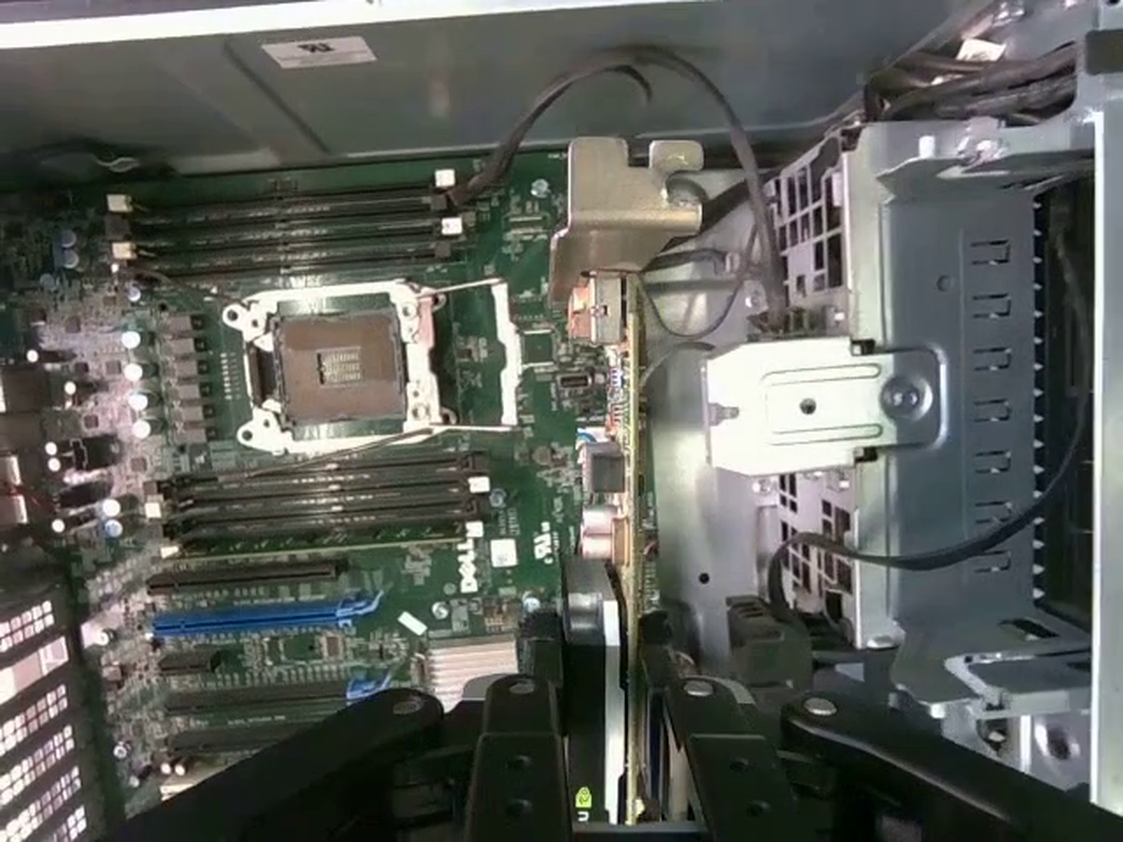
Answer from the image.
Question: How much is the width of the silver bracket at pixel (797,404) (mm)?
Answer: 47 millimetres

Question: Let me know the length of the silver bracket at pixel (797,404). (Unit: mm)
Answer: 87 millimetres

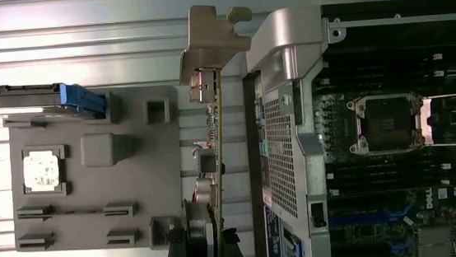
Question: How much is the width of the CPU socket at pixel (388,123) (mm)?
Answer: 82 millimetres

